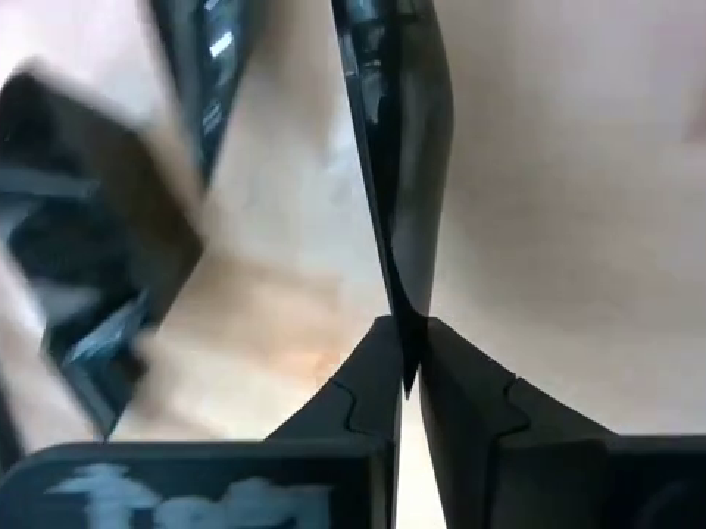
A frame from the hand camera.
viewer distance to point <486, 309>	117 millimeters
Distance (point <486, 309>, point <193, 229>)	109 millimeters
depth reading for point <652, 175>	88 millimeters
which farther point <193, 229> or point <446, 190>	point <193, 229>
